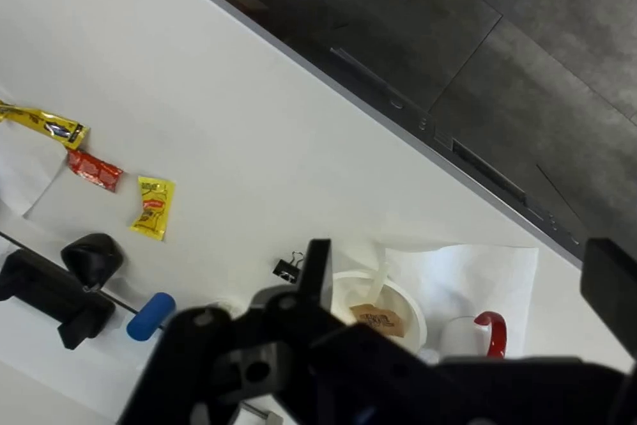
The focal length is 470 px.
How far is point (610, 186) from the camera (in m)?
1.38
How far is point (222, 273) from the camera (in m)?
0.58
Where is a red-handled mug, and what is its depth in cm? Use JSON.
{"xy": [496, 336], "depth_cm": 47.6}
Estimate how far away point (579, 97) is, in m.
1.29
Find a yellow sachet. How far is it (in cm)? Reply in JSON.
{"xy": [154, 208], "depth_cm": 54.9}
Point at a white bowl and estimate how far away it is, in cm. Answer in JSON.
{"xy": [418, 314], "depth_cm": 50.7}
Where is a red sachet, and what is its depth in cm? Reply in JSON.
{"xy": [95, 170], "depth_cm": 52.6}
